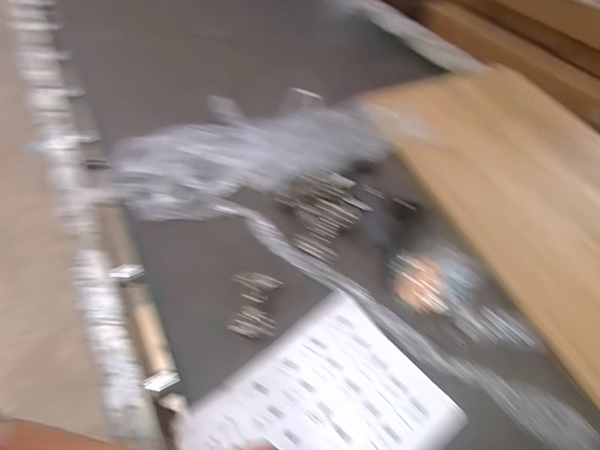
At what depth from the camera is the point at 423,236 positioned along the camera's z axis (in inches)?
24.79

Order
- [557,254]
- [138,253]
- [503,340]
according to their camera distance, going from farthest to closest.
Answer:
[557,254] → [138,253] → [503,340]

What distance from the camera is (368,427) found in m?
0.481

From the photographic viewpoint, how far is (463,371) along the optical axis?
0.511 metres

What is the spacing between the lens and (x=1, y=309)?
5.024 ft

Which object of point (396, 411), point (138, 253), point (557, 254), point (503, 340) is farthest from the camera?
point (557, 254)

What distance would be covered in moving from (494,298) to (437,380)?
0.162 metres

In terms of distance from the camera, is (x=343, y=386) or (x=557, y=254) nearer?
(x=343, y=386)

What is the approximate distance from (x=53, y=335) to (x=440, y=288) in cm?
154.1

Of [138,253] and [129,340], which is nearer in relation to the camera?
[129,340]

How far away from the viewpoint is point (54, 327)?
1515 mm

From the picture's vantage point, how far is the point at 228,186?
715 millimetres

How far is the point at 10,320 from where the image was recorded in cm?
152.0

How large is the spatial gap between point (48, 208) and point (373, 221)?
194.4cm

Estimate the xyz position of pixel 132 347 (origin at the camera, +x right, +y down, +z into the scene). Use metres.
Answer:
(-0.245, 0.180, 0.560)

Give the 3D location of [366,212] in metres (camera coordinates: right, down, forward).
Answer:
(0.119, -0.023, 0.692)

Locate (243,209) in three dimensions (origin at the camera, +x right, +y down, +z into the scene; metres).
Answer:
(-0.103, -0.027, 0.695)

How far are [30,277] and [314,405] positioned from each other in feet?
6.136

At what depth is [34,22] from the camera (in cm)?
136.6

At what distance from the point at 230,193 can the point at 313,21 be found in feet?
3.835

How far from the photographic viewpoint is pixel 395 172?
726mm

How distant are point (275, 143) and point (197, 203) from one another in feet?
0.621

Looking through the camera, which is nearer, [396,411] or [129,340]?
[396,411]
